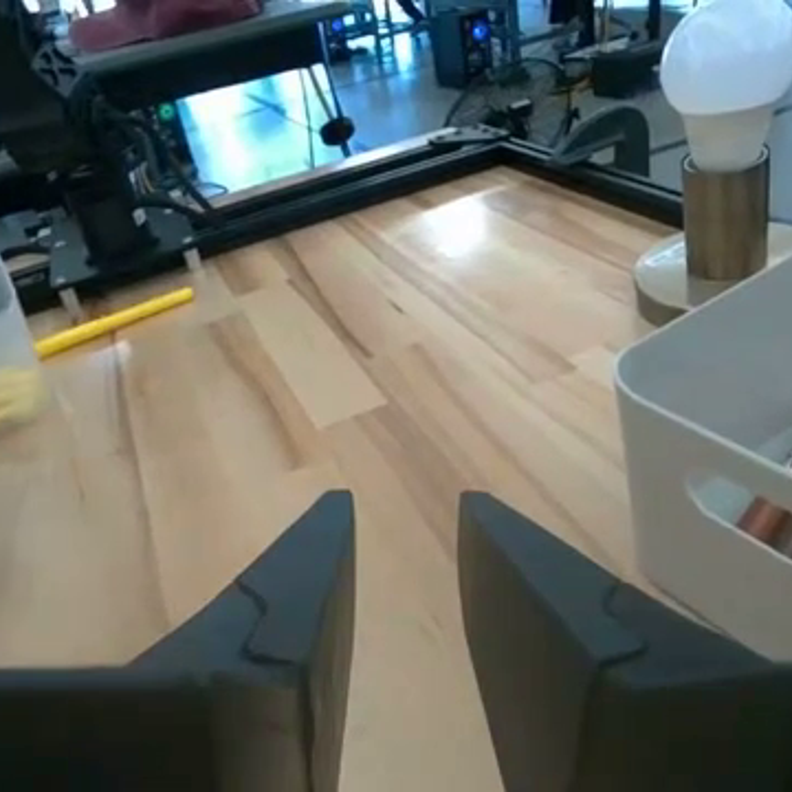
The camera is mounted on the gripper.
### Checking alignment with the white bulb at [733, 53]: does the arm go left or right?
Right

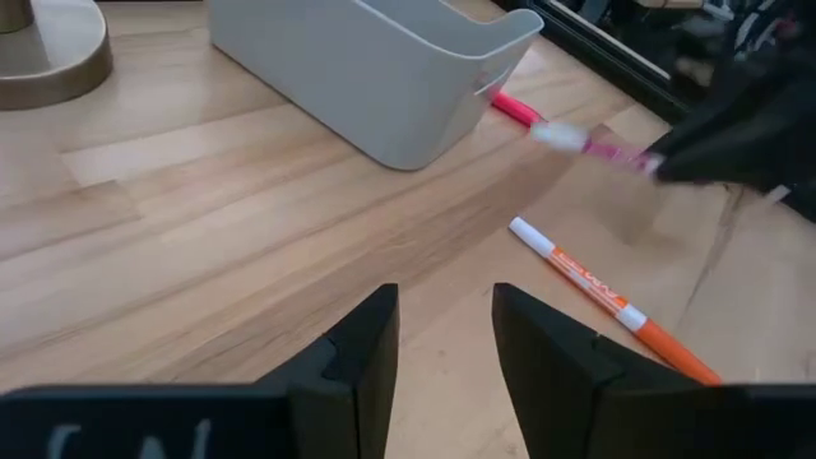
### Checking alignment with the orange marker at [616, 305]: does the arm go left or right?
Right

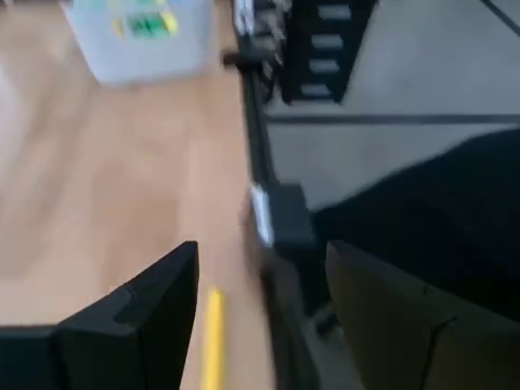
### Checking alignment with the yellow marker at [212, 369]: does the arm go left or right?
Left

